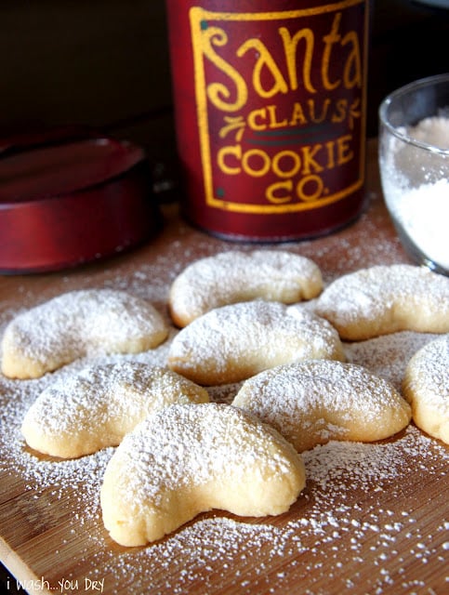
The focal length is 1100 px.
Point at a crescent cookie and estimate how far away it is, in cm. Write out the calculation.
Pixel: (195, 471)
Endpoints: (100, 492), (294, 451)
Size in pixels = √((294 - 100)² + (492 - 451)²) = 198 px
Actual size ≈ 6.0 cm
Depth = focal length × actual size / size in pixels = 1100 × 6.0 / 198 = 33.3 cm
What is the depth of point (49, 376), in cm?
40.5
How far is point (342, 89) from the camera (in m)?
0.456
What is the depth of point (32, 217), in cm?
44.8
